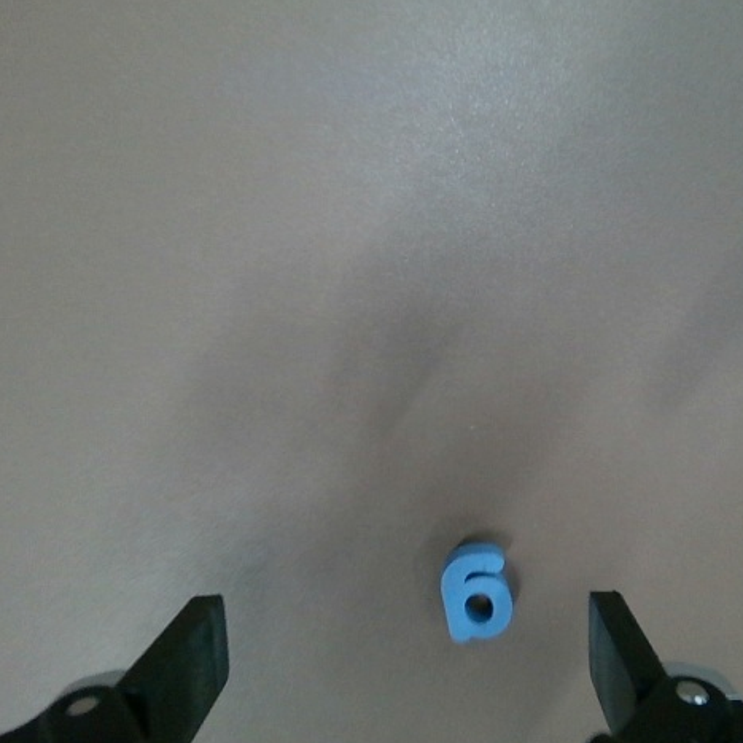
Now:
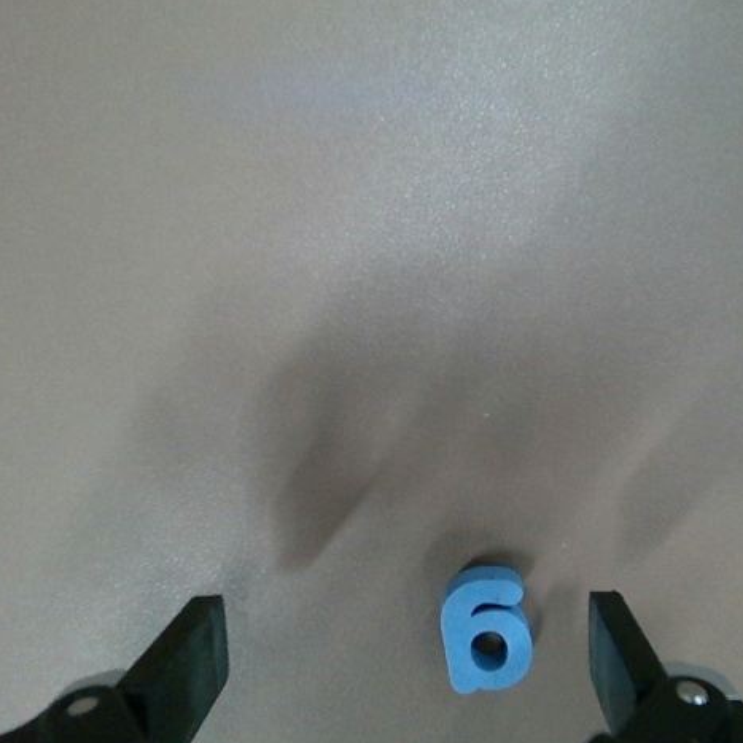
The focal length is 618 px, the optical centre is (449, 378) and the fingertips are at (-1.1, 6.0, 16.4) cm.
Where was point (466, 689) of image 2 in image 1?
[462, 638]
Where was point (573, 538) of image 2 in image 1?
[543, 520]
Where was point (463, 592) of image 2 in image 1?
[458, 564]
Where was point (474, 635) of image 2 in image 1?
[467, 597]
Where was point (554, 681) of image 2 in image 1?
[529, 630]
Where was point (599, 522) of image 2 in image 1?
[562, 508]
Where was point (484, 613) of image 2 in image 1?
[474, 579]
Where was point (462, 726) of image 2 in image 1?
[460, 668]
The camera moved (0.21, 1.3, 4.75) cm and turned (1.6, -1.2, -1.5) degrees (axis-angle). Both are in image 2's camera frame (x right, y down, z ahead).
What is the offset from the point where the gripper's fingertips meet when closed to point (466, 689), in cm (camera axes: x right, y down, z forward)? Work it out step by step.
Same point in image 1: (462, 638)
Lens distortion: small
With the camera's turn undone = (462, 638) rotated by (-1.6, 1.2, 1.5) degrees = (468, 659)
Parallax in y = 659 - 689 = -30 px
Pixels from centre = 659 - 378 = 281 px
Depth = (focal length * move down - pixels from centre * move ahead) / parallax = (618 * 1.3 - 281 * 4.75) / (-30) = (803.4 - 1334.75) / (-30) = -531.35 / (-30) = 17.7 cm
Right of the camera = (x - centre x) * depth / focal length = (466 - 449) * 17.7 / 618 = 0.5 cm
Down from the camera = (y - centre y) * depth / focal length = (689 - 378) * 17.7 / 618 = 8.9 cm
From the fingertips = (right, down, depth) - fingertips = (0.5, 8.9, 17.7) - (-1.1, 6.0, 16.4) = (1.6, 2.9, 1.3) cm
If I closed now, would that point be between the fingertips? no
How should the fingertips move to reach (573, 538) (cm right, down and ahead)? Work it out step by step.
Same point in image 1: (543, 520)
Lens distortion: small
With the camera's turn undone = (543, 520) rotated by (-1.6, 1.2, 1.5) degrees = (553, 541)
Parallax in x = 553 - 573 = -20 px
Pixels from centre = 553 - 449 = 104 px
Depth = (focal length * move right - pixels from centre * move ahead) / parallax = (618 * 0.21 - 104 * 4.75) / (-20) = (129.78 - 494) / (-20) = -364.22 / (-20) = 18.2 cm
Right of the camera = (x - centre x) * depth / focal length = (573 - 449) * 18.2 / 618 = 3.7 cm
Down from the camera = (y - centre y) * depth / focal length = (538 - 378) * 18.2 / 618 = 4.7 cm
From the fingertips = (right, down, depth) - fingertips = (3.7, 4.7, 18.2) - (-1.1, 6.0, 16.4) = (4.8, -1.3, 1.8) cm
If I closed now, would that point be between the fingertips? no
